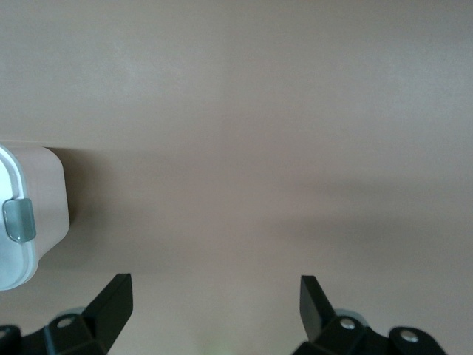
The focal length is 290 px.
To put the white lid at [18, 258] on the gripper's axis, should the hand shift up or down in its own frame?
down
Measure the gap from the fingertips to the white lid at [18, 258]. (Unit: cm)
42.5
